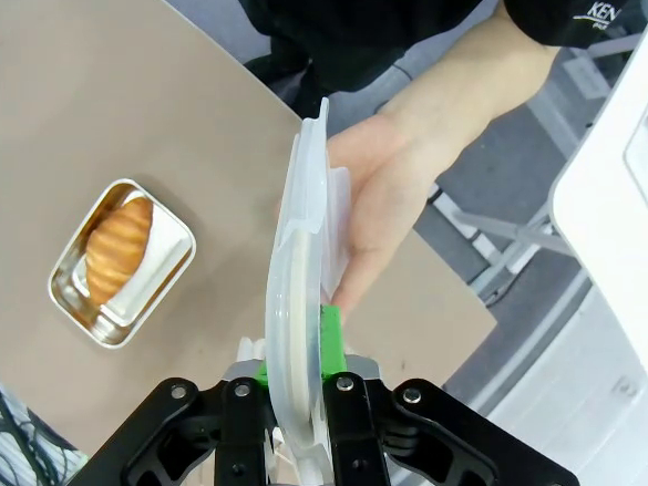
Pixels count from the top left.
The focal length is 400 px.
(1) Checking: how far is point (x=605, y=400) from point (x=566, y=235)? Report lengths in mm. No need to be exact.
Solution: 1176 millimeters
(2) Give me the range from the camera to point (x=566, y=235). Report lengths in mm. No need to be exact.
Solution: 575 millimeters
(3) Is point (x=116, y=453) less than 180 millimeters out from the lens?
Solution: Yep
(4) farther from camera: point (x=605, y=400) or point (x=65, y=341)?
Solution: Point (x=605, y=400)
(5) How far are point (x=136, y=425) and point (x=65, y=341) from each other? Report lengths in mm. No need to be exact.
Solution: 506 millimeters
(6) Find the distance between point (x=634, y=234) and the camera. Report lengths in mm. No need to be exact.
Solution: 609 millimeters
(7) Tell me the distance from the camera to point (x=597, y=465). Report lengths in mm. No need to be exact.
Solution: 1065 millimeters
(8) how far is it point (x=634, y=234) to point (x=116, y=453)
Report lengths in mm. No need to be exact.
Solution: 837 millimeters
